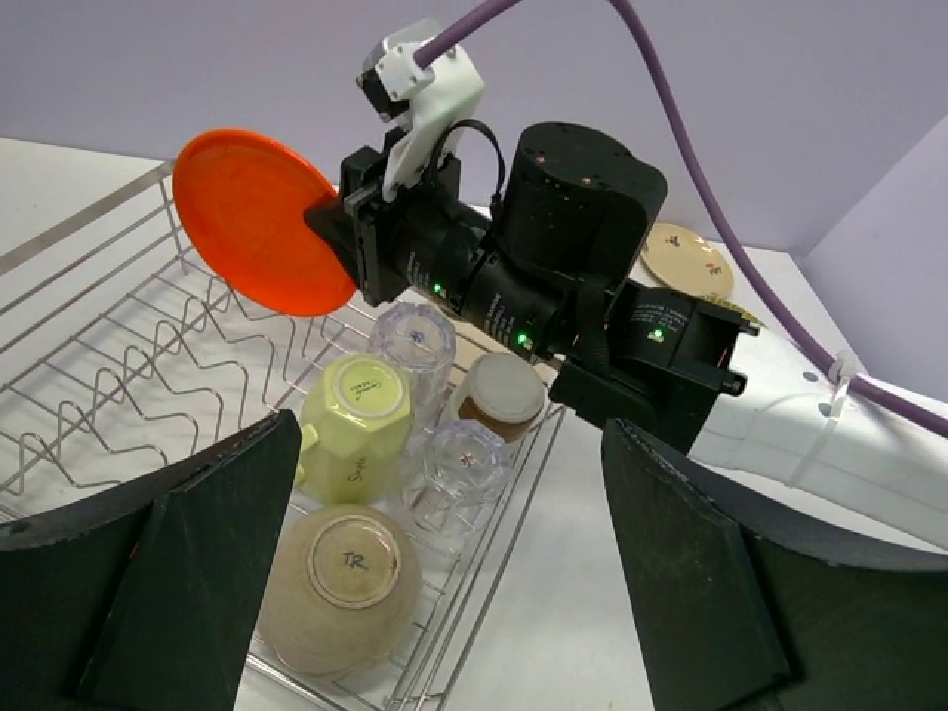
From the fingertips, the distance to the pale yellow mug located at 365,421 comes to two hundred thirty-six millimetres.
